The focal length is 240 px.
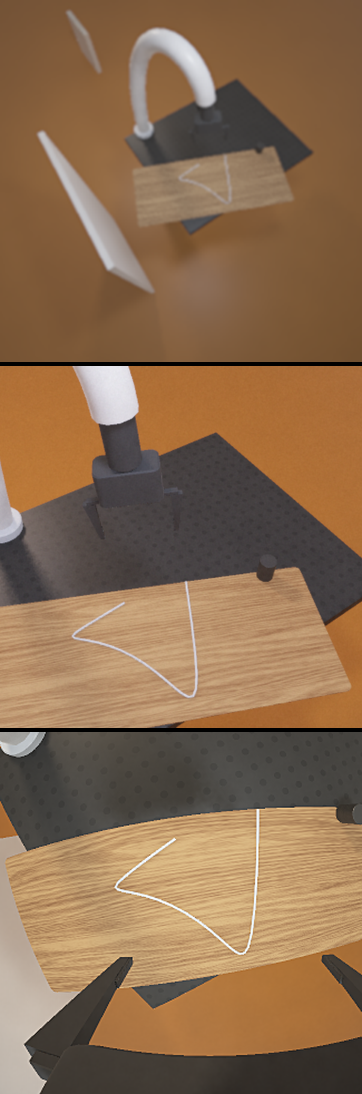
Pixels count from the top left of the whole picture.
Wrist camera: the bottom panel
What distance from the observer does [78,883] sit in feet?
1.181

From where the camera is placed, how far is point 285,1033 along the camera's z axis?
1702 mm

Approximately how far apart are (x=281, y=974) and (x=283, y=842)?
133.0cm

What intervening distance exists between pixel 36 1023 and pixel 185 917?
1.484 feet

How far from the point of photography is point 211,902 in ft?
1.234

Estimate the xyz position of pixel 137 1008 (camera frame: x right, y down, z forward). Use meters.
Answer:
(-0.307, 0.648, 1.530)

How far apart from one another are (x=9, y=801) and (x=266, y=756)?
0.428m

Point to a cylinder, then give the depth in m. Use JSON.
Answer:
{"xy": [351, 813], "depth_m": 0.278}

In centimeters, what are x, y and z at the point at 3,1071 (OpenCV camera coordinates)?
(-36.2, 31.0, 31.2)

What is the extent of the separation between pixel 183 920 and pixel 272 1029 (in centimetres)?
173.9

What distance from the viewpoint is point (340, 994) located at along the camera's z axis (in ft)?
5.180

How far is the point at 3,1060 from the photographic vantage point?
330 millimetres

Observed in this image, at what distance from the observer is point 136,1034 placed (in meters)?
1.631

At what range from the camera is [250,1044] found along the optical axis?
172.4cm

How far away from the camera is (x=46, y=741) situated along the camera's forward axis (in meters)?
0.275
